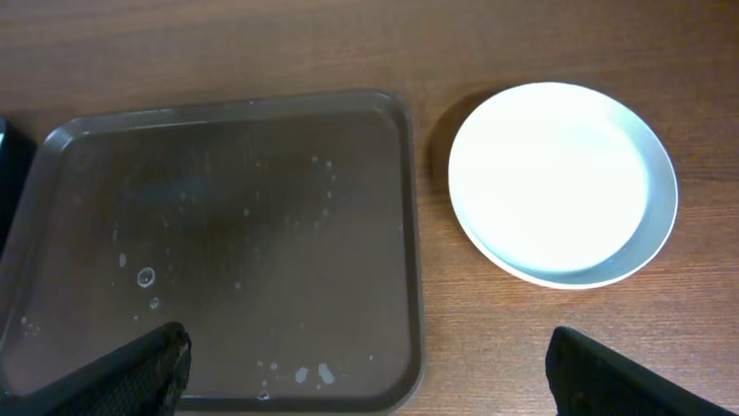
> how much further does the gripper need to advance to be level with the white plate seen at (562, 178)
Approximately 26 cm.
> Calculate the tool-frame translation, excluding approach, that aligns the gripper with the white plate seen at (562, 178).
Right: 18 cm; down: 5 cm.
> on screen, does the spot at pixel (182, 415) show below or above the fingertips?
Below.
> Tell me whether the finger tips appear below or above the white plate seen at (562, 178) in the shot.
Below.
